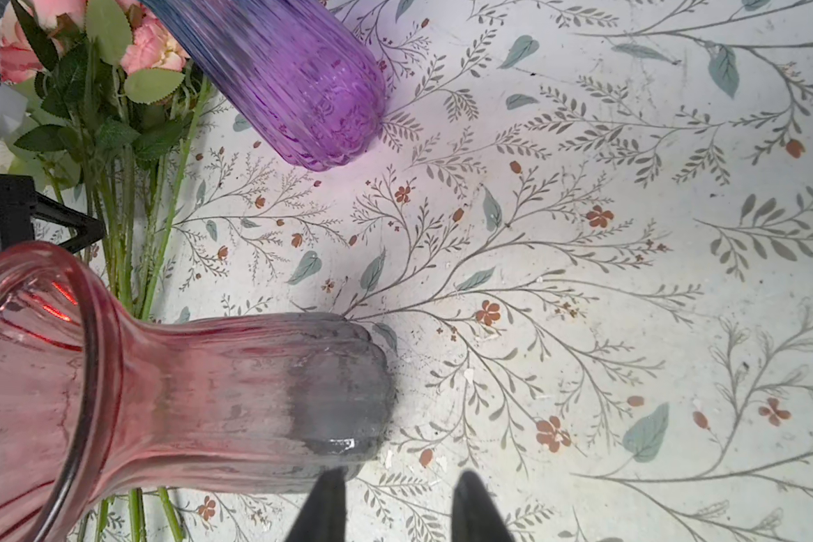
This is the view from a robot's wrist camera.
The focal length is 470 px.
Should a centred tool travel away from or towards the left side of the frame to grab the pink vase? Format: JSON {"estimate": "towards"}
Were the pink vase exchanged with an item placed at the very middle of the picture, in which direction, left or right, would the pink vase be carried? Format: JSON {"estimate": "right"}
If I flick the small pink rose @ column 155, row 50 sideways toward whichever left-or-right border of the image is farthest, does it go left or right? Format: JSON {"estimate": "right"}
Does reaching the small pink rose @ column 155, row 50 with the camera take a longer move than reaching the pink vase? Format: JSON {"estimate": "yes"}
